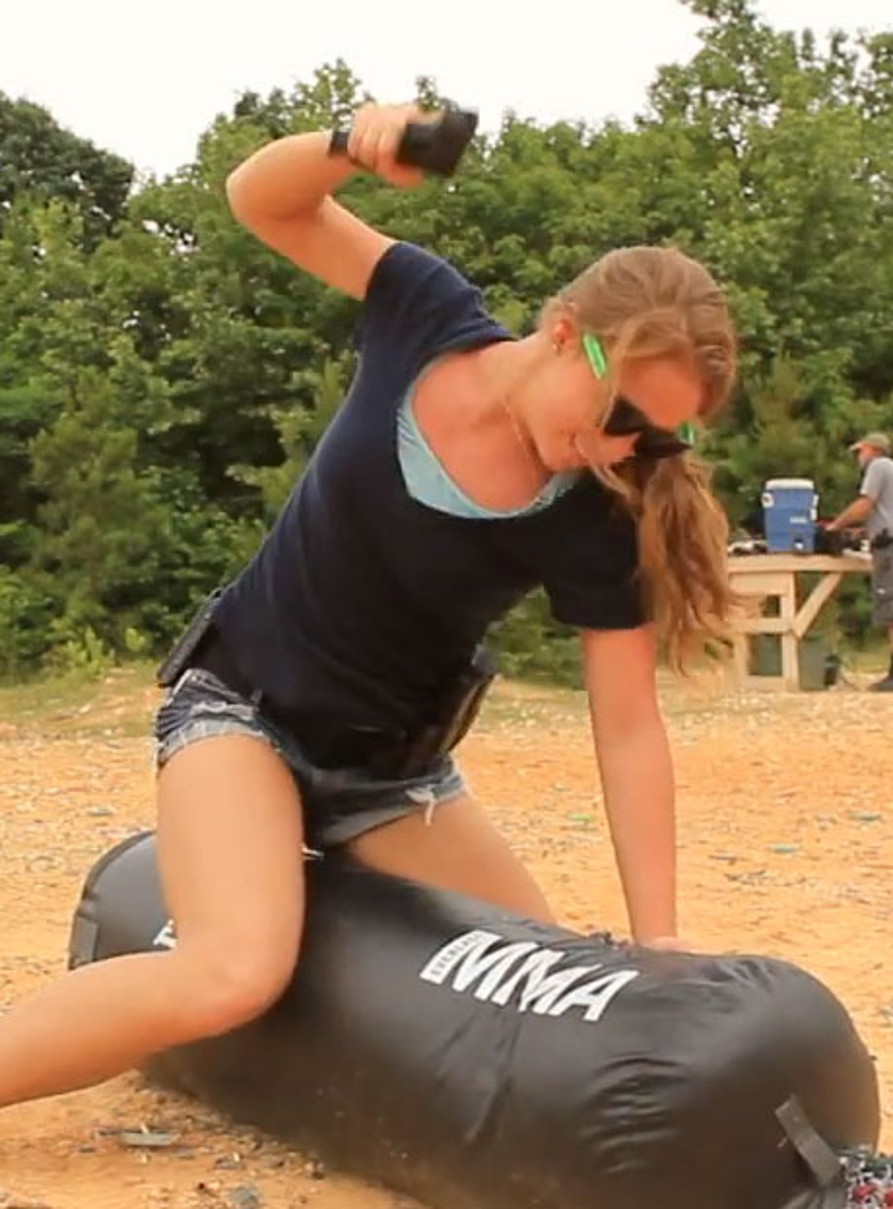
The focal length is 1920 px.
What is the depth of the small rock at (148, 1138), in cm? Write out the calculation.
Edge pixels: (117, 1137), (179, 1142)
Real size ≈ 9.7 cm
Apparent size = √((179 − 117)² + (1142 − 1137)²) = 62 px
Distance from the camera = focal length × real size / apparent size = 1920 × 9.7 / 62 = 300.4 cm
